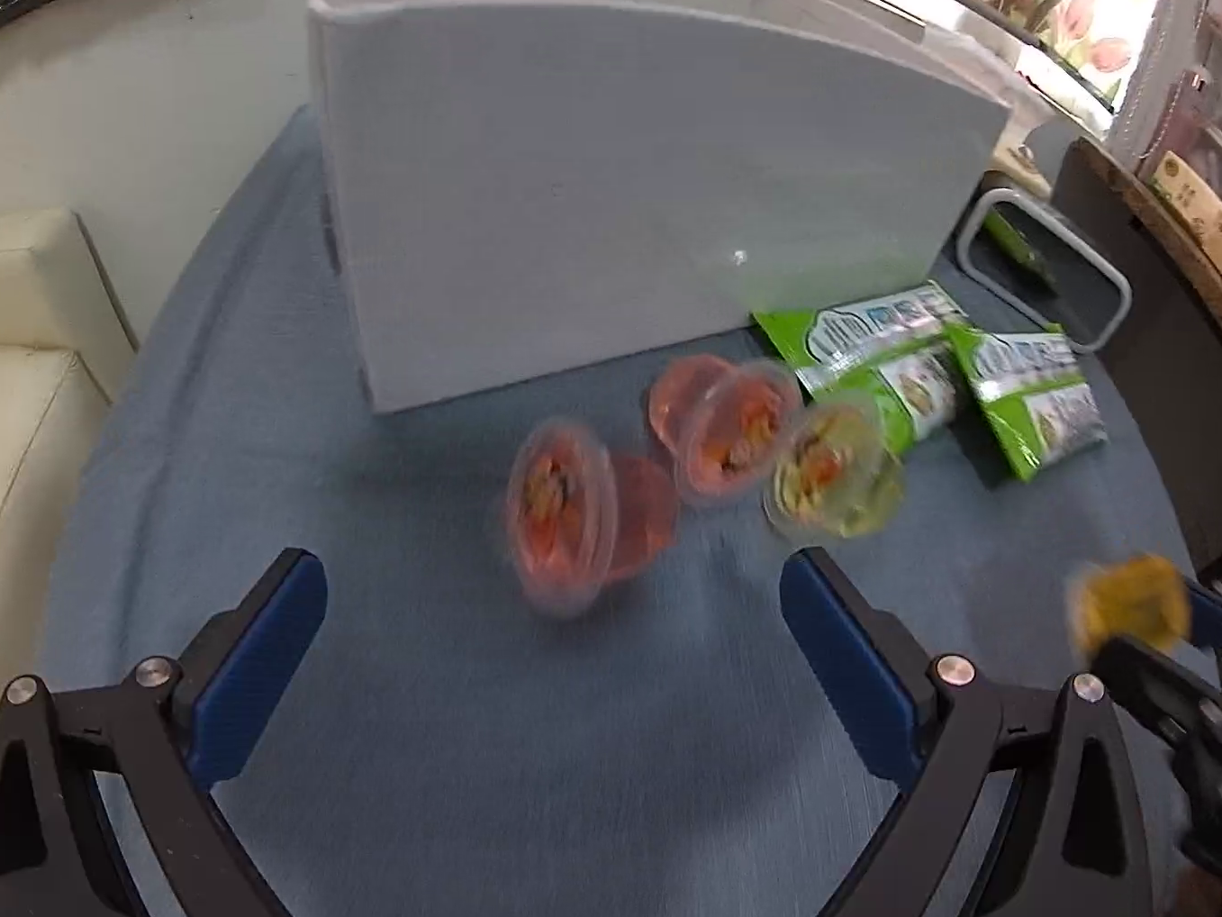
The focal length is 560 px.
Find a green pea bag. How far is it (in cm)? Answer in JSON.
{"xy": [1028, 385], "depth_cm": 17.9}
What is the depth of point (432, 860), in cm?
9.1
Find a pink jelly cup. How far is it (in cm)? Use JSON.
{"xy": [589, 515], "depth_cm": 12.2}
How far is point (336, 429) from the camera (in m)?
0.162
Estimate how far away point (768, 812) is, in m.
0.103
